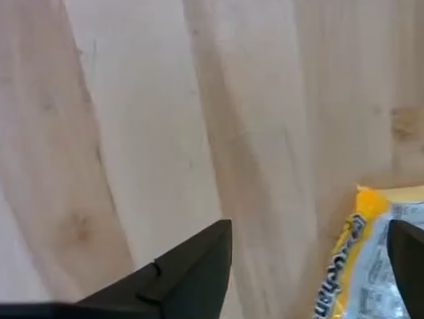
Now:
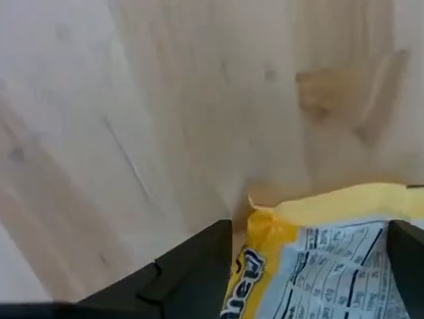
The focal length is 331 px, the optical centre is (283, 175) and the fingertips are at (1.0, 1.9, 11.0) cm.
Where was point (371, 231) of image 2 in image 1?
out of view
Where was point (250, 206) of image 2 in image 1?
[357, 188]
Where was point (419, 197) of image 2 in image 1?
out of view
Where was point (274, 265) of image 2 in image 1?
[368, 230]
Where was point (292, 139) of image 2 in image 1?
[385, 150]
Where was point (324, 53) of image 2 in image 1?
[409, 99]
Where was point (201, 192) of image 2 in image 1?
[329, 179]
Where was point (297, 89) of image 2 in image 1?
[391, 119]
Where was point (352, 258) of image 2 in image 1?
out of view
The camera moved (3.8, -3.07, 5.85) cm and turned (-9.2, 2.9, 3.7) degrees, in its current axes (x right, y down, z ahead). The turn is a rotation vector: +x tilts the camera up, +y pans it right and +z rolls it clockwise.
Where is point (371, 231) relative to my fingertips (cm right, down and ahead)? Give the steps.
In image 1: out of view, so can't triangulate
Depth: about 10.4 cm
Right of the camera = (x - centre x) * depth / focal length = (371 - 283) * 10.4 / 331 = 2.8 cm
Down from the camera = (y - centre y) * depth / focal length = (231 - 175) * 10.4 / 331 = 1.8 cm
From the fingertips = (right, down, depth) - fingertips = (2.8, 1.8, 10.4) - (1.0, 1.9, 11.0) = (1.8, -0.1, -0.6) cm
Would closing now pinch that exact spot? yes
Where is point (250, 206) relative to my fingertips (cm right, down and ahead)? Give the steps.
In image 1: (357, 188)
Lens distortion: small
Without the rotation = (357, 188) rotated by (9.2, -2.9, -3.7) degrees = (339, 131)
Shift in x = 339 - 250 = 89 px
Pixels from centre = 339 - 283 = 56 px
Depth = (focal length * move right - pixels from centre * move ahead) / shift = (331 * 3.8 - 56 * 5.85) / 89 = (1257.8 - 327.6) / 89 = 930.2 / 89 = 10.5 cm
Right of the camera = (x - centre x) * depth / focal length = (250 - 283) * 10.5 / 331 = -1.0 cm
Down from the camera = (y - centre y) * depth / focal length = (206 - 175) * 10.5 / 331 = 1.0 cm
From the fingertips = (right, down, depth) - fingertips = (-1.0, 1.0, 10.5) - (1.0, 1.9, 11.0) = (-2.0, -0.9, -0.5) cm
Would closing now pinch that exact spot? maybe
